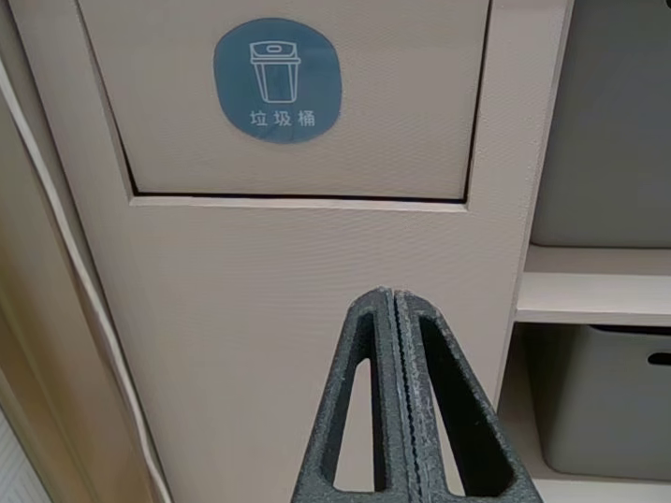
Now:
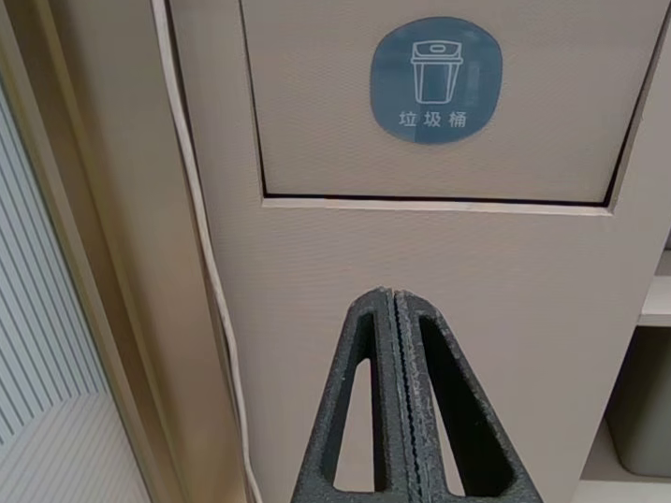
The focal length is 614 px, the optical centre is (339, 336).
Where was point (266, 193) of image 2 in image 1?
[136, 191]
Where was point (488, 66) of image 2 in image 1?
[327, 66]
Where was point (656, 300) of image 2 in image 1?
[544, 297]
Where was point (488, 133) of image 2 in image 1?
[339, 131]
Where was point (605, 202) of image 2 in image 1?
[463, 198]
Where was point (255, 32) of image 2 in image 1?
[96, 35]
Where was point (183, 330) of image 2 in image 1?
[63, 326]
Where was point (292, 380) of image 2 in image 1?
[187, 376]
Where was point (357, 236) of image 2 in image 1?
[225, 233]
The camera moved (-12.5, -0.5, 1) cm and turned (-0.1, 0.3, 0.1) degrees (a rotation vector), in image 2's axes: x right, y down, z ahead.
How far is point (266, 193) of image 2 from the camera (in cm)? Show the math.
Same point in image 1: (136, 191)
Lens distortion: small
Corrected for the turn = (136, 191) rotated by (0.1, -0.3, -0.1) degrees = (132, 190)
Shift in x = 132 - 266 = -134 px
Pixels from centre = 132 - 339 = -207 px
Depth = (focal length × move right - pixels from centre × move ahead) / shift = (614 × (-12.5) - (-207) × 1) / (-134) = (-7675 - (-207)) / (-134) = -7468 / (-134) = 55.7 cm
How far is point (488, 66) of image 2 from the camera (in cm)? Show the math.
Same point in image 1: (327, 66)
Lens distortion: small
Corrected for the turn = (327, 66) rotated by (0.1, -0.3, -0.1) degrees = (323, 65)
Shift in x = 323 - 488 = -165 px
Pixels from centre = 323 - 339 = -16 px
Depth = (focal length × move right - pixels from centre × move ahead) / shift = (614 × (-12.5) - (-16) × 1) / (-165) = (-7675 - (-16)) / (-165) = -7659 / (-165) = 46.4 cm
